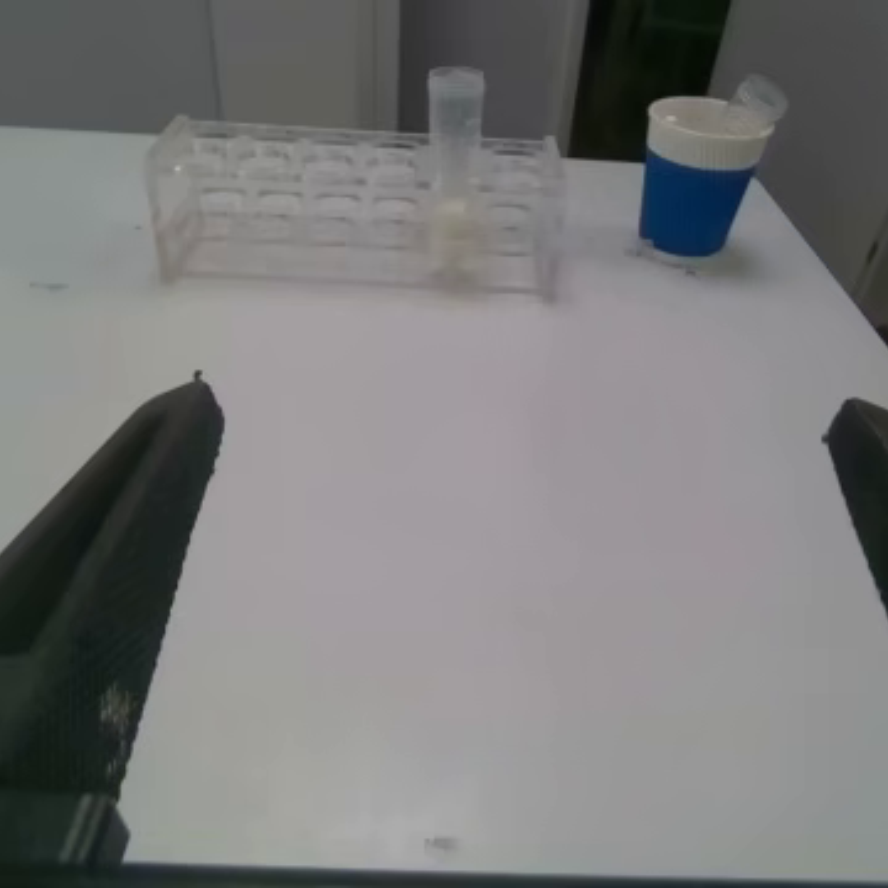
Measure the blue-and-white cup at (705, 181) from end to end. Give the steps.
Real size ≈ 10.0 cm
Opposite edges: (699, 256), (713, 99)
Size in the image = √((713 − 699)² + (256 − 99)²) = 158 px
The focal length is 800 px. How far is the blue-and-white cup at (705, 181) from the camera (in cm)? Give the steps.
Distance = focal length × real size ÷ size in the image = 800 × 10.0 ÷ 158 = 50.6 cm
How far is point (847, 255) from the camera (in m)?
1.626
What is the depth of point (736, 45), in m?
1.426
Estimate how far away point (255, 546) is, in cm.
32.6
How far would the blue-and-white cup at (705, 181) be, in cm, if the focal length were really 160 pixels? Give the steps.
Distance = focal length × real size ÷ size in the image = 160 × 10.0 ÷ 158 = 10.1 cm
